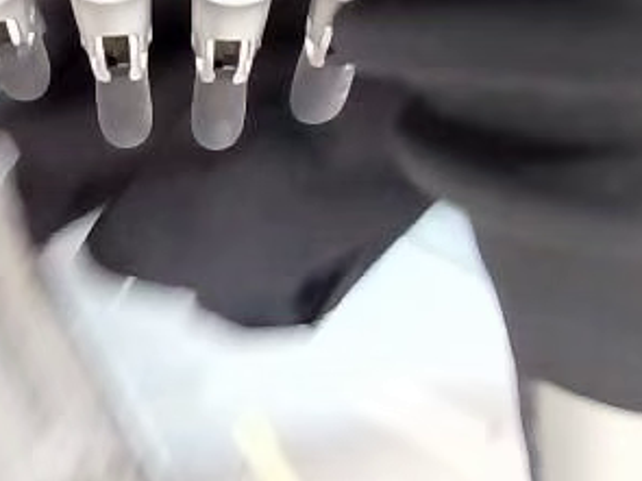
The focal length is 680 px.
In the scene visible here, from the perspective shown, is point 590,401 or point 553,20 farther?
point 590,401

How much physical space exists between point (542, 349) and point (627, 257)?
0.098ft

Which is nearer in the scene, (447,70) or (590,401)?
(447,70)

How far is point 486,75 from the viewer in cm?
7.0

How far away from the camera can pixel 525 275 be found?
101mm

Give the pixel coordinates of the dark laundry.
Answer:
[238, 218]

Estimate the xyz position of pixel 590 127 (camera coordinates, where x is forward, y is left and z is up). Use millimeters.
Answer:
(74, -26, 11)

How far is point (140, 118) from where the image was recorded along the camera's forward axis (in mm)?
169

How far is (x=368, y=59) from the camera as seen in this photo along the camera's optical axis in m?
0.077

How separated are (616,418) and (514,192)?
0.056 metres

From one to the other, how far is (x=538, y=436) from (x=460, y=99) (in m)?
0.081

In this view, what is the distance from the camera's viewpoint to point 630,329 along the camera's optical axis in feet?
0.328

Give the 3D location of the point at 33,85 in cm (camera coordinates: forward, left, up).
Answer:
(16.6, 7.5, 4.1)

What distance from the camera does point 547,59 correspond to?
65 millimetres

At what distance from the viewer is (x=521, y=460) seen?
1.025 feet

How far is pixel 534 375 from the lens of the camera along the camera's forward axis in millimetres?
122
